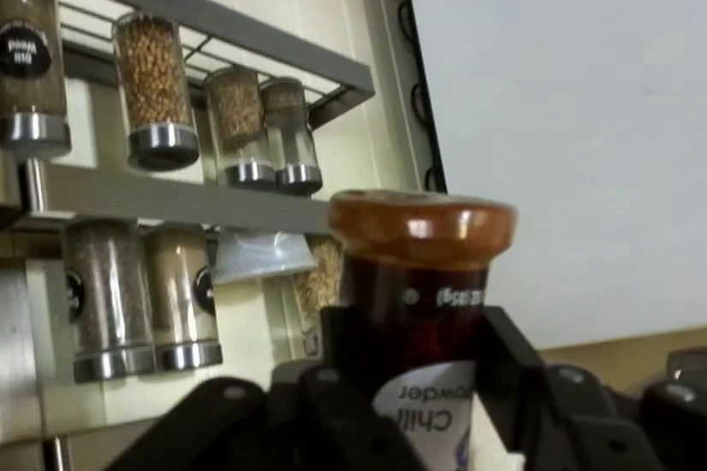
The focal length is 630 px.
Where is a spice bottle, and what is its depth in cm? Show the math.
Pixel: (163, 146)
Edges: (121, 95), (188, 86)
Span in pixels = √((188 − 121)² + (95 − 86)²) = 68 px
Physical span ≈ 4.1 cm
Distance from the camera = focal length × physical span / span in pixels = 630 × 4.1 / 68 = 38.0 cm
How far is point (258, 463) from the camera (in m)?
0.117
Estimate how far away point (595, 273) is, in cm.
59.7
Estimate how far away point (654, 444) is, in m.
0.116
